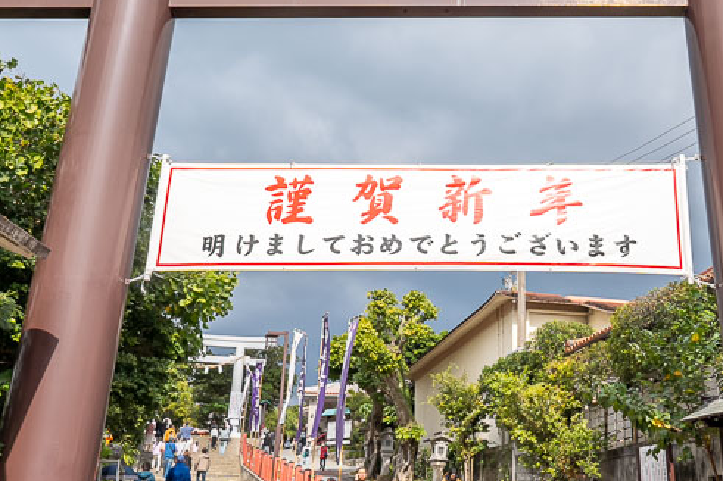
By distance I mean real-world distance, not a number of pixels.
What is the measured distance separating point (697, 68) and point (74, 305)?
6.29m

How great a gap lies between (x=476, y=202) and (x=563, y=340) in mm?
14062

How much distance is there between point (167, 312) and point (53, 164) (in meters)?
3.11

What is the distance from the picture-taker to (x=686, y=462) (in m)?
16.1

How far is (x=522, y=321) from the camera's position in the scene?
84.3ft

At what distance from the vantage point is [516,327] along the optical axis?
93.2ft

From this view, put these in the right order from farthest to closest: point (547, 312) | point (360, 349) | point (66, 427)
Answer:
1. point (360, 349)
2. point (547, 312)
3. point (66, 427)

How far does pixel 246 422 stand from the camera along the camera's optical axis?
41475mm

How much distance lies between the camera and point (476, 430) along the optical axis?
89.8 ft

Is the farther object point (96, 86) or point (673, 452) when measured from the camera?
point (673, 452)

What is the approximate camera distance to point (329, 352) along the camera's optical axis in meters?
26.7

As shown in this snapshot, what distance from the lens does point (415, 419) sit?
1548 inches

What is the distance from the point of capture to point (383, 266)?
8.56 meters

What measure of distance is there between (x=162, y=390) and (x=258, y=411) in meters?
23.6

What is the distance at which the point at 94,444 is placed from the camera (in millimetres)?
7964

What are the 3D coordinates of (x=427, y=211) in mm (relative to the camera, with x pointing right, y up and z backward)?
(690, 306, -8602)

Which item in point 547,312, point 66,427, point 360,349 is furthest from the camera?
point 360,349

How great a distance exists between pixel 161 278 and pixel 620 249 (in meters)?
8.60

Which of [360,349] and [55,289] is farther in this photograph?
[360,349]

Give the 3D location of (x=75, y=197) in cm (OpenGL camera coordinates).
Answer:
(-259, 41, -820)

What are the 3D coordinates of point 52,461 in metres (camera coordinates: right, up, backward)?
(-2.58, -1.86, -7.67)

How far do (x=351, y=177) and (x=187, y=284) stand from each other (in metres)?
6.16

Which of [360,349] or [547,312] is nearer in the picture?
[547,312]
